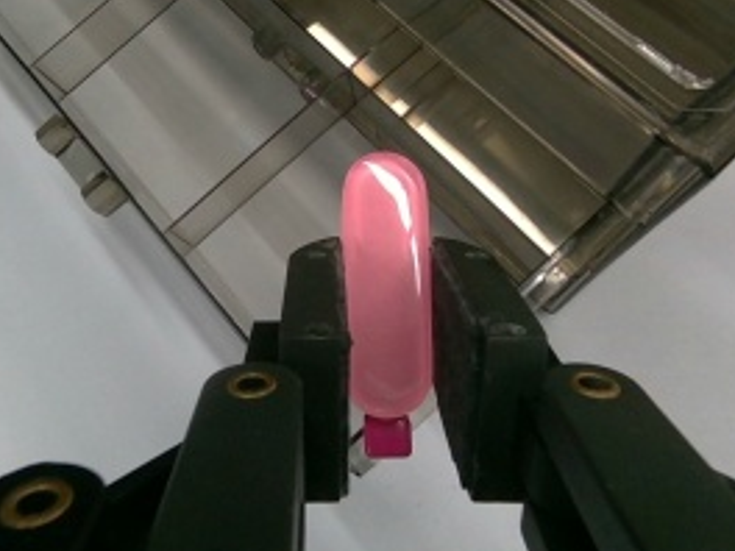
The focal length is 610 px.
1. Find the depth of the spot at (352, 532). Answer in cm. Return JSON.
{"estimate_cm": 17.8}
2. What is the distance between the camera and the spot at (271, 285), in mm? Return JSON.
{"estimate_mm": 201}
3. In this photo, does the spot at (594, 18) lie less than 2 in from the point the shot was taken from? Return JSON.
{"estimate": false}
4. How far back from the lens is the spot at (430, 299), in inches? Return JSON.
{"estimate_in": 3.7}
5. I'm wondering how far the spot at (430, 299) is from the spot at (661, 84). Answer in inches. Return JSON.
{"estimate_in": 2.1}
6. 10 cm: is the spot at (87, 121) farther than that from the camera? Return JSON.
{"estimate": true}
